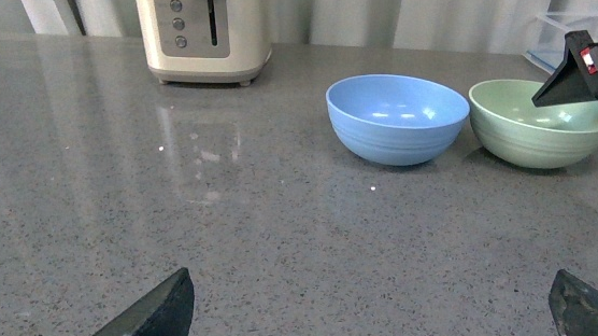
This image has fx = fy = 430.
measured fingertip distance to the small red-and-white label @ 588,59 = 37 centimeters
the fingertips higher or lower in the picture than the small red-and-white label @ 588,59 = lower
